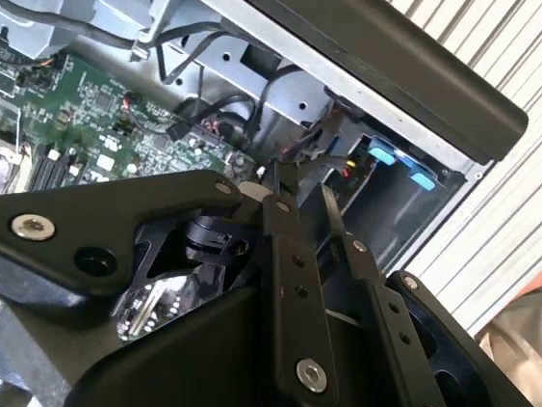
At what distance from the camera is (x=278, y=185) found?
13.6cm

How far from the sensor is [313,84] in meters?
0.262

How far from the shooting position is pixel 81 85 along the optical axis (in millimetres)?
333

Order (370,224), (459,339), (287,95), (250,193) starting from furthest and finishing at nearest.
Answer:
(370,224), (287,95), (250,193), (459,339)

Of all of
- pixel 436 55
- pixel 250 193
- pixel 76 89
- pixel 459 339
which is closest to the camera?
pixel 459 339

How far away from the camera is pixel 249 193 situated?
0.411 feet

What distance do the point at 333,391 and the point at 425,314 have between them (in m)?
0.051

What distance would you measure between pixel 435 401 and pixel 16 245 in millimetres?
78

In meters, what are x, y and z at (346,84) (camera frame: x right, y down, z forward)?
(0.039, -0.061, 0.195)

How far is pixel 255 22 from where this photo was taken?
181 millimetres

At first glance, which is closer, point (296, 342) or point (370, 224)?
point (296, 342)

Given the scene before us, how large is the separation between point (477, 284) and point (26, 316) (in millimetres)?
510

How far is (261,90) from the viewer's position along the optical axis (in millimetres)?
263

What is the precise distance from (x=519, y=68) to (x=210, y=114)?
0.299 metres

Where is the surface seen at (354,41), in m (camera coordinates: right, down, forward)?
(0.041, -0.080, 0.186)

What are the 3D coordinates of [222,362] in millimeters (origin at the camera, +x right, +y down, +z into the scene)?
(-8, 28, 67)

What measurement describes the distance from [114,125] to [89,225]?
30.0cm

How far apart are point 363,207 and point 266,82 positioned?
0.135 metres

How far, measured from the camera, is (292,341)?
0.224 feet

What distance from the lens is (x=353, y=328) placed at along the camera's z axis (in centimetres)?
8.8

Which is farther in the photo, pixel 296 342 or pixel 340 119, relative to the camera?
pixel 340 119

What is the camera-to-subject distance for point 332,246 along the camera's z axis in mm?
124
